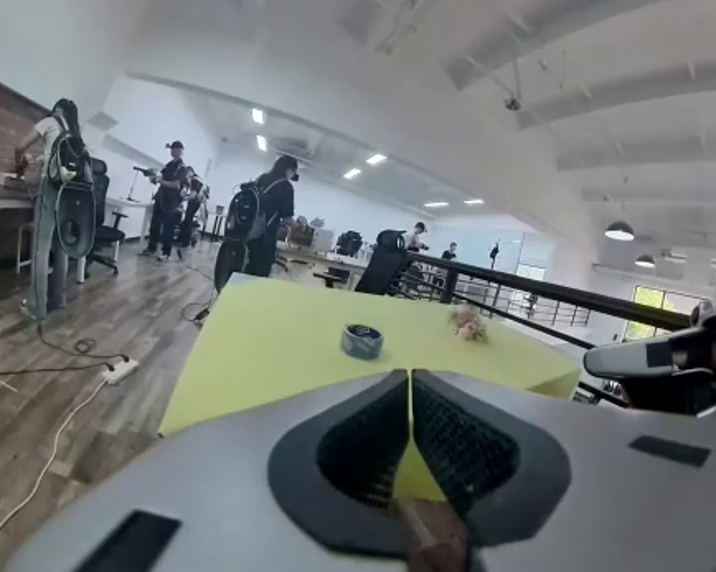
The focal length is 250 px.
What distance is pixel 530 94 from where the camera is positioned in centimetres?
233.2

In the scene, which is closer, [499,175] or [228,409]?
[228,409]

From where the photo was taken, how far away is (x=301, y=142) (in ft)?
17.010

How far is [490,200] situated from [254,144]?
18.077 feet

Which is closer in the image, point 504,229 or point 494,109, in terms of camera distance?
point 494,109

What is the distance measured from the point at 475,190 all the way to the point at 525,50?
199.4 cm

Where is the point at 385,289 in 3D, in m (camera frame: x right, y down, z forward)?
(0.182, 0.024, 1.692)

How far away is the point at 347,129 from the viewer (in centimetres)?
249.1

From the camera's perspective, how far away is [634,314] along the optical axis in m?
0.623

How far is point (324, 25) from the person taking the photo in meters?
2.014

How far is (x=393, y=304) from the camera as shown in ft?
3.522

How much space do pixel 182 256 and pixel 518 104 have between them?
5.328 meters

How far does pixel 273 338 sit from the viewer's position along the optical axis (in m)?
0.510

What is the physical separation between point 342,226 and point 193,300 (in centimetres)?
399.5

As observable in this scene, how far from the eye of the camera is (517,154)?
10.863 feet

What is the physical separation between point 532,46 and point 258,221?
3226 millimetres

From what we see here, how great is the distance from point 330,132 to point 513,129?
3.101m

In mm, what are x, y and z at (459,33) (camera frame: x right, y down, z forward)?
(1017, -2818, 1791)

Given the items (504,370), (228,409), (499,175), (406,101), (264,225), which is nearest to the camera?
(228,409)

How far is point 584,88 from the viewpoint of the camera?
1.753 metres

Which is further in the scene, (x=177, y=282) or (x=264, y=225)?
(x=177, y=282)

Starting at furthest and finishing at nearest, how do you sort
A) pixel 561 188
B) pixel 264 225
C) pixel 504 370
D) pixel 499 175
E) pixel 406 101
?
1. pixel 561 188
2. pixel 499 175
3. pixel 406 101
4. pixel 264 225
5. pixel 504 370

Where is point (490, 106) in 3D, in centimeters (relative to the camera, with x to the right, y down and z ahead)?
(193.3, -271.5, 281.8)
